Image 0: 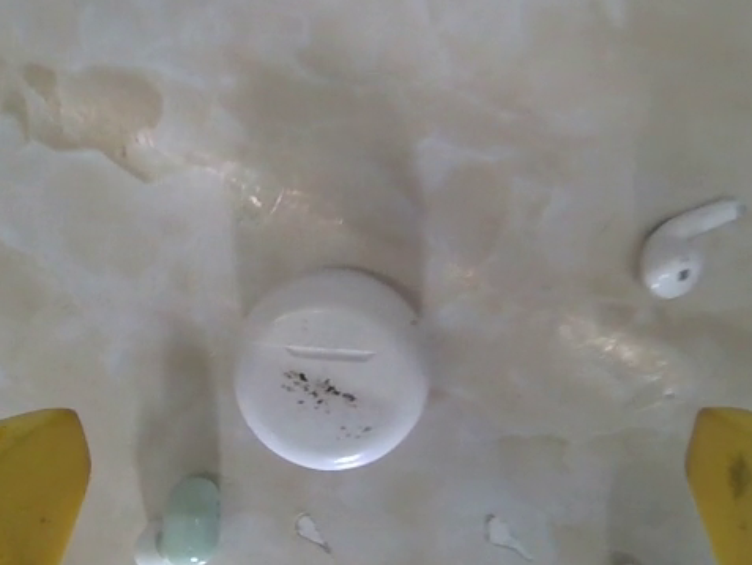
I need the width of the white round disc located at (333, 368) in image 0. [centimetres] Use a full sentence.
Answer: The width across the white round disc located at (333, 368) in image 0 works out to 4.7 cm.
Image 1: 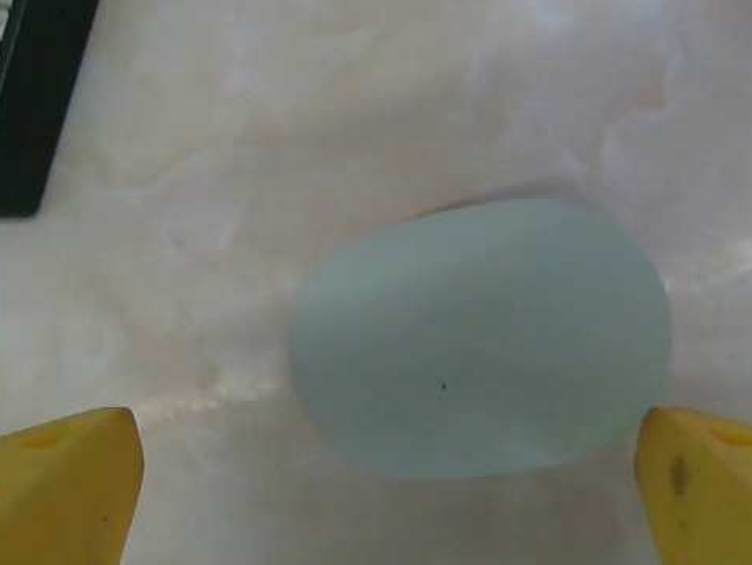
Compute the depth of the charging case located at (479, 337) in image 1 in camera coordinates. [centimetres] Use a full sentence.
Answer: Measured from the camera, the charging case located at (479, 337) in image 1 is 9.3 cm away.
